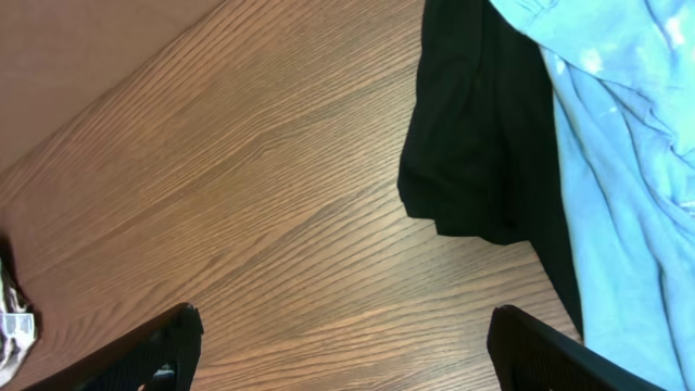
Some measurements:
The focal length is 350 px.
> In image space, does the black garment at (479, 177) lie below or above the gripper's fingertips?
above
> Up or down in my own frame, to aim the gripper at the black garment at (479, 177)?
down
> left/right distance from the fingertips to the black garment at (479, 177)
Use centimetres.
right: 11.5cm
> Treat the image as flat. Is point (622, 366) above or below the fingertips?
below
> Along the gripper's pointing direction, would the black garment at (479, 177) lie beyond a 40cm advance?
no
